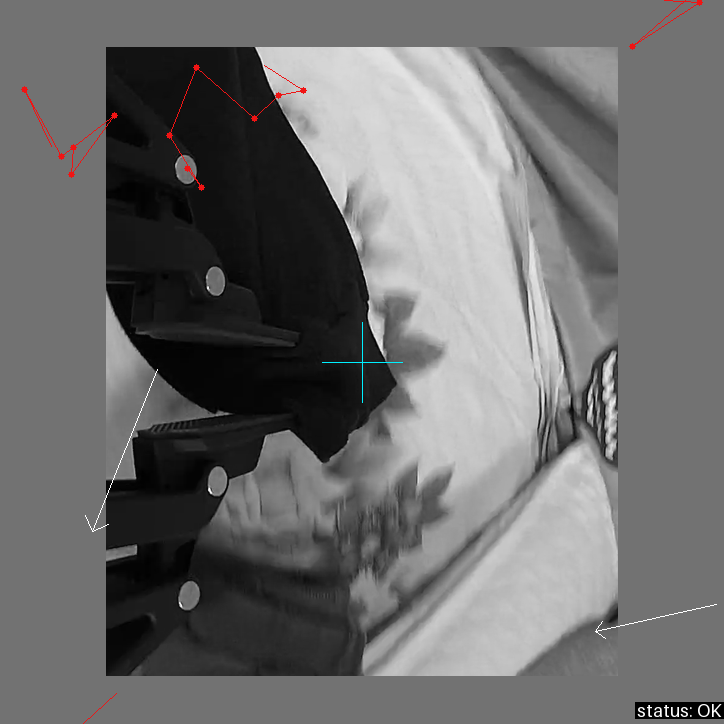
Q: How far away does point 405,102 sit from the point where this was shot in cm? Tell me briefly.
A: Point 405,102 has a depth from the camera of 24.6 cm.
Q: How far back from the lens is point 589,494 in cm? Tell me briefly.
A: Point 589,494 sits 26.5 cm from the camera.
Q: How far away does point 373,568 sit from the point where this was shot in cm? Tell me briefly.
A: The depth of point 373,568 is 22.5 cm.
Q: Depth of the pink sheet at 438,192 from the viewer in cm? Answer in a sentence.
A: The distance from the camera to the pink sheet at 438,192 is 25.9 cm.
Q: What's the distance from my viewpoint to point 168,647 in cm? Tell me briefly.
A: The photo places point 168,647 at a depth of 11.7 cm.
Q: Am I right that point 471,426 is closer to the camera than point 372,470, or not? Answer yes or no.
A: no
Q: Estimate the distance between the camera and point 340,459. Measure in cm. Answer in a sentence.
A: From the viewpoint of this photo, point 340,459 is 21.1 cm away.
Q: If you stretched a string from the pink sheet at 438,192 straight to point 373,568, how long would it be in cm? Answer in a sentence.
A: Going straight from the pink sheet at 438,192 to point 373,568 covers 27.2 cm.
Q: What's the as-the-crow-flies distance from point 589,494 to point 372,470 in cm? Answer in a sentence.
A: A string stretched from point 589,494 to point 372,470 would measure 19.8 cm.
